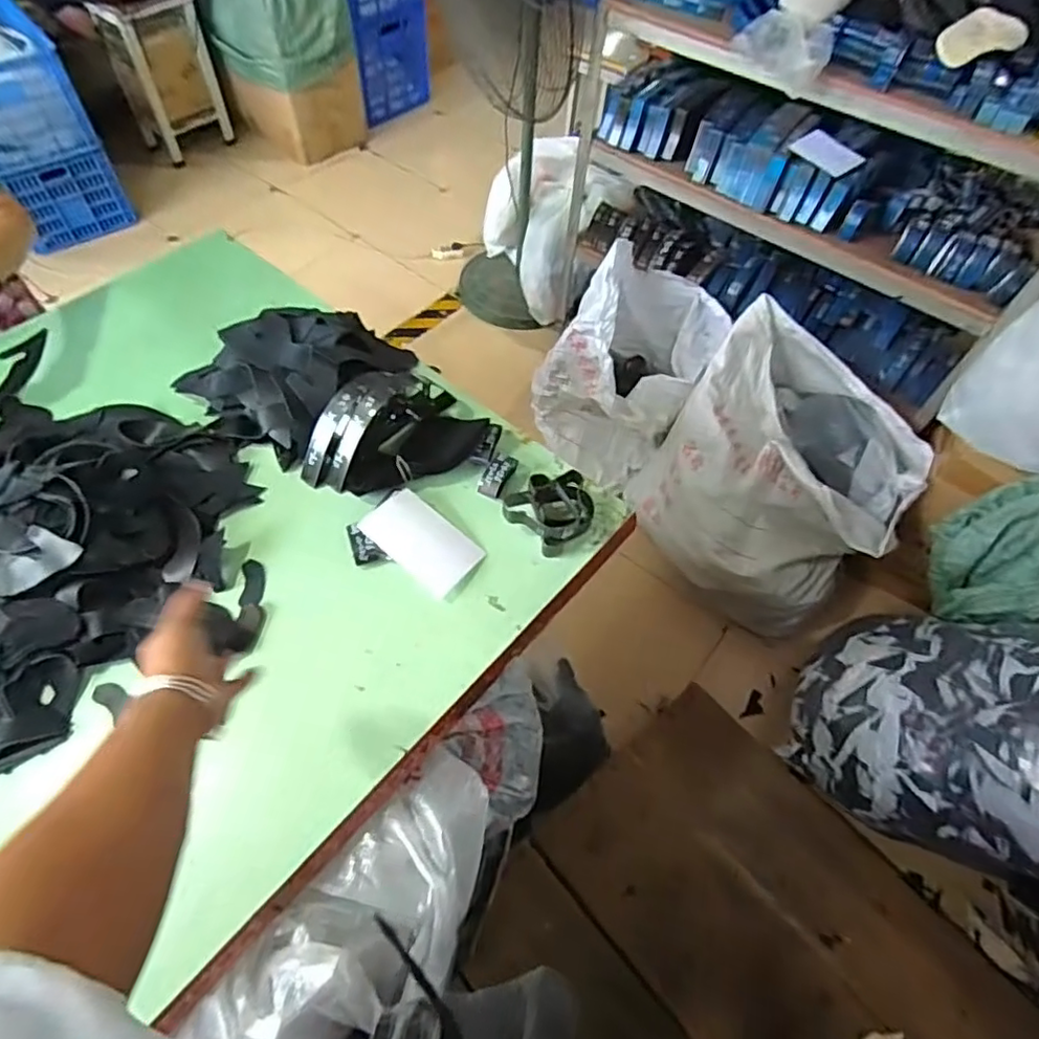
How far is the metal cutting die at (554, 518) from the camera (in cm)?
89.1
